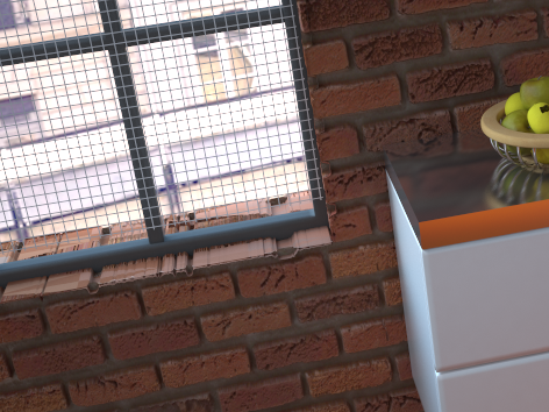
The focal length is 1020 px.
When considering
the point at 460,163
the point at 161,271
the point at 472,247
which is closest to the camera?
the point at 472,247

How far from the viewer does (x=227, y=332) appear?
192cm

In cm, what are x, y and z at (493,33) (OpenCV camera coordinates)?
(38, -30, 173)

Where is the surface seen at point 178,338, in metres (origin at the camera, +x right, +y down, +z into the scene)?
(-0.17, 0.24, 1.92)

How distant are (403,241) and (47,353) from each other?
680 millimetres

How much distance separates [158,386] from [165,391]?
0.02 m

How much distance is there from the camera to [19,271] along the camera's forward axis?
194 cm

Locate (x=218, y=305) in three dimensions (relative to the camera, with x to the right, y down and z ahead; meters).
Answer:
(-0.10, 0.18, 1.91)

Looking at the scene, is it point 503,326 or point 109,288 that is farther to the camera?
point 109,288

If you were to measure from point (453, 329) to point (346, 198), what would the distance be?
37 centimetres

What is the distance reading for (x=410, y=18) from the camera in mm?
1725

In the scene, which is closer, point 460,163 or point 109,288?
point 460,163

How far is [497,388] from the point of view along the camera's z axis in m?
1.61

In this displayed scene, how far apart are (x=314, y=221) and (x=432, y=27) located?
438 mm

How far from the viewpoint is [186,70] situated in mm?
5464

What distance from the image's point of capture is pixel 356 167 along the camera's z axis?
5.98ft

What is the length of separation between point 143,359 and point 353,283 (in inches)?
16.1

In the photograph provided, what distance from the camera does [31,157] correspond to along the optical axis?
5.45 meters

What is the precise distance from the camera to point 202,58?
17.9 feet

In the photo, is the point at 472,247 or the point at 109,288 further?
the point at 109,288

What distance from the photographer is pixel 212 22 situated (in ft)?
5.84

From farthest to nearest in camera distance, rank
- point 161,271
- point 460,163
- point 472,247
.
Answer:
point 161,271 → point 460,163 → point 472,247

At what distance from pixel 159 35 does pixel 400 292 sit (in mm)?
645
